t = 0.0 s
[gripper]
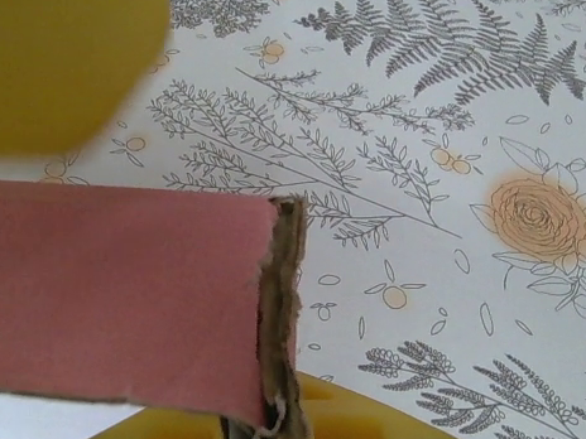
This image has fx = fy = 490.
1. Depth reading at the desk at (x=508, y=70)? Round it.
27 centimetres.
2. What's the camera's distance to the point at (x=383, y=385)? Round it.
18 centimetres.
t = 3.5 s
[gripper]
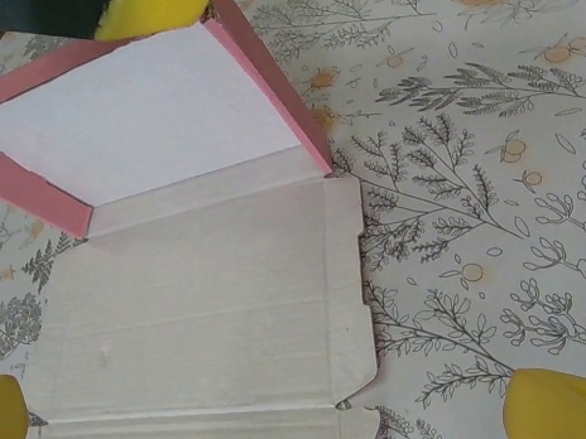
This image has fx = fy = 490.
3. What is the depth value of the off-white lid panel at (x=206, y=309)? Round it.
29 centimetres.
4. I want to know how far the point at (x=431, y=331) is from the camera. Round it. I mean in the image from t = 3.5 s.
23 centimetres.
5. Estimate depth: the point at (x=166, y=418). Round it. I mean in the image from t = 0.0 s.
7 centimetres.
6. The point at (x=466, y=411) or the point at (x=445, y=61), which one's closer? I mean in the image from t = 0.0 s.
The point at (x=466, y=411).
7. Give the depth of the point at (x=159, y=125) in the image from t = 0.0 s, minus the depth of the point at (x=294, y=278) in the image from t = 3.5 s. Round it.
-4 centimetres.
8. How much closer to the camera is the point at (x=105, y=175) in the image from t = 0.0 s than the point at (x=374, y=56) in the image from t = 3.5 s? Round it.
11 centimetres.
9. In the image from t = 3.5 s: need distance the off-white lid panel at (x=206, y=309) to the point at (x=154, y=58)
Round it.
14 centimetres.
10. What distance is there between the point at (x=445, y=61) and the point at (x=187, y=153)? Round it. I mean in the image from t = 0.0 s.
15 centimetres.
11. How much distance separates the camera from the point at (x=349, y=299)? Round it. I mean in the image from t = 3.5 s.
25 centimetres.
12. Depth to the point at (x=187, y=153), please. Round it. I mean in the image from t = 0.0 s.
22 centimetres.
